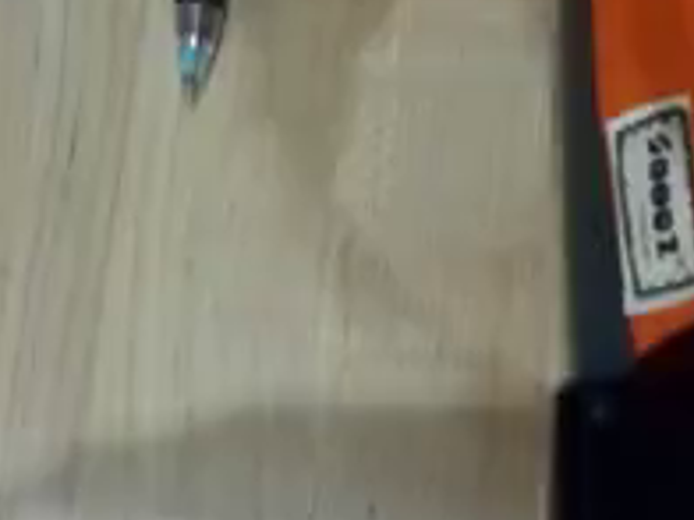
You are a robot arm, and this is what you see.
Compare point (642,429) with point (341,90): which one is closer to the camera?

point (642,429)

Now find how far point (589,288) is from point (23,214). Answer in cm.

12.1

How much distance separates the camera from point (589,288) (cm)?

26.4

